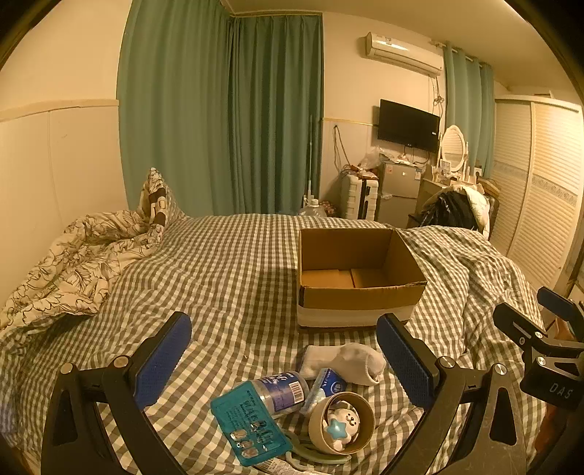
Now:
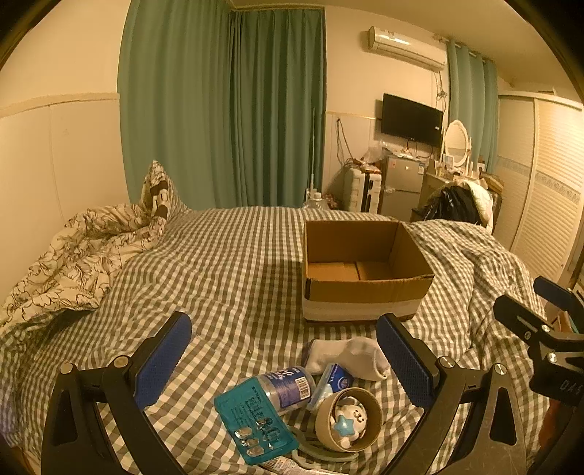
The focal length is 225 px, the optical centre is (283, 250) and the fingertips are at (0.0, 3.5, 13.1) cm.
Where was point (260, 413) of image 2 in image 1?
[254, 416]
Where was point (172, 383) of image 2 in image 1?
[169, 386]
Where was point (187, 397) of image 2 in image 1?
[184, 400]
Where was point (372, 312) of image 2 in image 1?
[366, 318]
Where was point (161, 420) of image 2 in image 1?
[159, 421]
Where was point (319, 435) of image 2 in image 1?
[312, 438]
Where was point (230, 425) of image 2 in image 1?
[225, 427]
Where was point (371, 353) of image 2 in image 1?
[363, 358]
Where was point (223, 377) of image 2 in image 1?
[219, 382]
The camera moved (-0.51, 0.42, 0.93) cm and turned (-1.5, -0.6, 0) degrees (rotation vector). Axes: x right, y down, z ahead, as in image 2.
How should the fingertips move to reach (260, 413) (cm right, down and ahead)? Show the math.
Match in image 1: (254, 416)
Lens distortion: too large to triangulate
Depth: about 19.1 cm
Right of the camera: about -2.5 cm
Down from the camera: about 17.2 cm
From the fingertips = (right, down, depth) - fingertips = (-2.5, 17.2, 19.1) - (0.0, 3.5, 13.1) = (-2.5, 13.7, 6.0) cm
If I closed now, would that point be between the fingertips? no
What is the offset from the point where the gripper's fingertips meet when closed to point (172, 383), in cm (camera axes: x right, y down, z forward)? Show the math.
Match in image 1: (169, 386)
Lens distortion: too large to triangulate
Depth: about 20.0 cm
Right of the camera: about -12.6 cm
Down from the camera: about 15.1 cm
From the fingertips = (right, down, depth) - fingertips = (-12.6, 15.1, 20.0) - (0.0, 3.5, 13.1) = (-12.6, 11.6, 6.9) cm
If I closed now, would that point be between the fingertips? no
